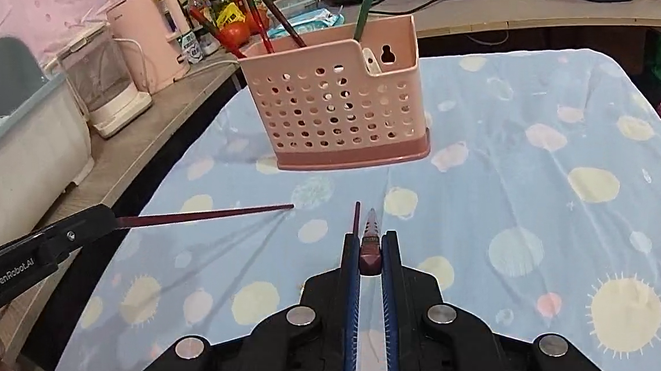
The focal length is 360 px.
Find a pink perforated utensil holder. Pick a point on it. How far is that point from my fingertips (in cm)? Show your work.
Where the fingertips would meet: pixel (375, 256), depth ≈ 12.9 cm
Pink perforated utensil holder: pixel (326, 113), depth ≈ 37.3 cm
Forward = object depth − fingertip depth = 37.3 − 12.9 = 24.4 cm
Right of the fingertips ≈ -4.9 cm
Down from the fingertips ≈ -8.1 cm
Distance = √(forward² + right² + down²) = √(24.4² + (-4.9)² + (-8.1)²) = 26.2 cm
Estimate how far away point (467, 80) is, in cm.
50.5
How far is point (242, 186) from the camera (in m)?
0.419
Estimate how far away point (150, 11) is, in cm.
65.7
